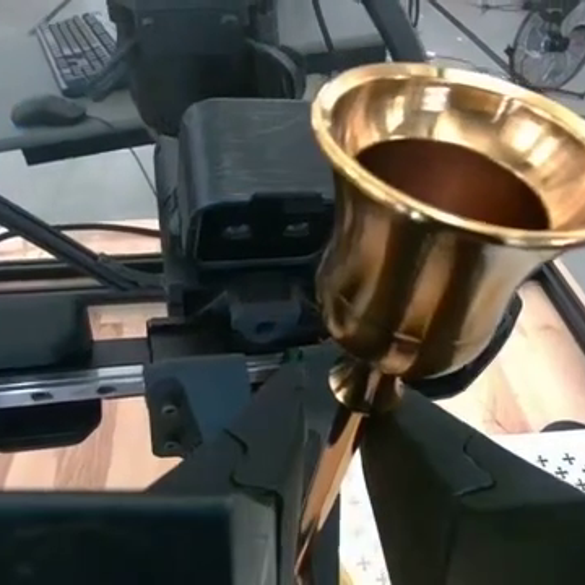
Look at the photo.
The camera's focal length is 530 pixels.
What is the full left/right, up/down, forward/back move of the jaws toward the gold cup?
right 2.1 centimetres, up 4.3 centimetres, back 1.3 centimetres
